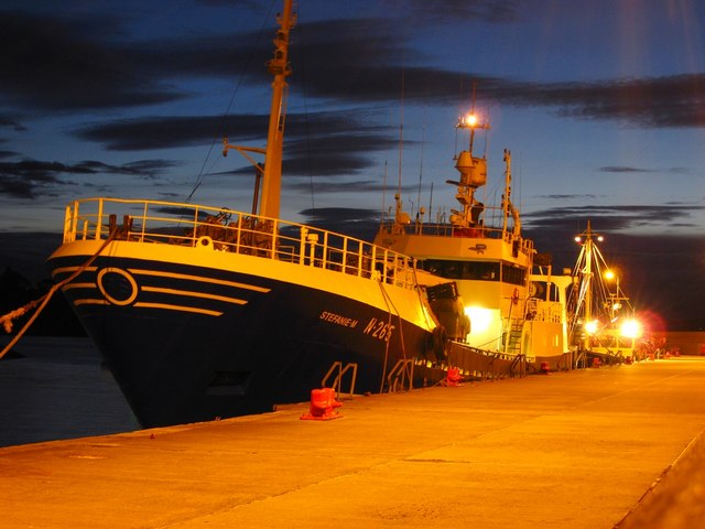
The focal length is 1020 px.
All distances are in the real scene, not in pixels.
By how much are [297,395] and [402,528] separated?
478 inches

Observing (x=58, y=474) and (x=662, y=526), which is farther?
(x=58, y=474)

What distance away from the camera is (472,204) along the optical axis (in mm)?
35656

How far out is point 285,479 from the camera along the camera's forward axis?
30.5 ft

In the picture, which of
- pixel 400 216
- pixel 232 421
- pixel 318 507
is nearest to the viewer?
pixel 318 507

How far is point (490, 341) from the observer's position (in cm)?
3306

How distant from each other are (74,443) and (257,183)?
14762 mm

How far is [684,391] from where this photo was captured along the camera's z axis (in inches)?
984

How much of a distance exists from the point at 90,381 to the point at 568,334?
3294 cm

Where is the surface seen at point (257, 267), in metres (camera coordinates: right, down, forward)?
(-1.63, 0.05, 17.42)

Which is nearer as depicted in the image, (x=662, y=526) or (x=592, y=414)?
(x=662, y=526)

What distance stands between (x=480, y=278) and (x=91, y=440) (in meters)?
21.4

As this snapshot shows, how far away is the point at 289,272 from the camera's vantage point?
59.2 feet

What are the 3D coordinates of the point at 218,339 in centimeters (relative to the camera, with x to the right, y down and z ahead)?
(-224, 126, 1703)

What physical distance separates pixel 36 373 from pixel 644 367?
1941 inches

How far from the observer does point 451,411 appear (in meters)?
17.4

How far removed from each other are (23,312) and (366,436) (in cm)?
549

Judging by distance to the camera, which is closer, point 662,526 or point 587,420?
point 662,526

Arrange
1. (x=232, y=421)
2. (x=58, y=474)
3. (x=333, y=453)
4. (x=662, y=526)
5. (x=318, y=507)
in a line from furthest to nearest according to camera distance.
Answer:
(x=232, y=421) > (x=333, y=453) > (x=58, y=474) > (x=318, y=507) > (x=662, y=526)

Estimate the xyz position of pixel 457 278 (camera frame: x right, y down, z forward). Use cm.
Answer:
(334, 44, 3238)

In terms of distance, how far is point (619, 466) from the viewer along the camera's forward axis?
10516mm

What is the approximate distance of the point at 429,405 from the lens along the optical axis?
61.2ft

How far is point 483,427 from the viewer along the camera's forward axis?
14.8m
